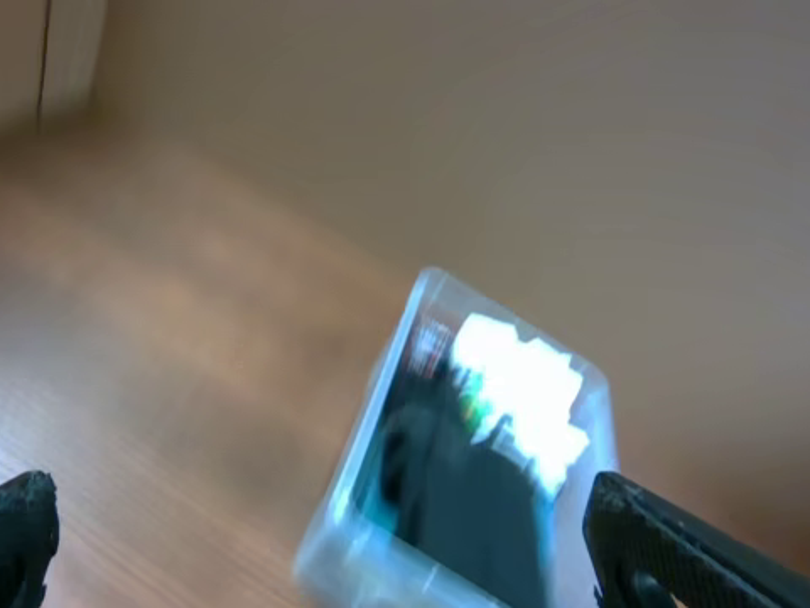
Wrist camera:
> Tell me how to nudge the arm so it's aiming right at the container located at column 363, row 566. A rough figure will do.
3 centimeters right, then 30 centimeters down
> If we only count the gripper's forward direction, how far is the container from the fingertips? A rough figure will do.
22 centimeters
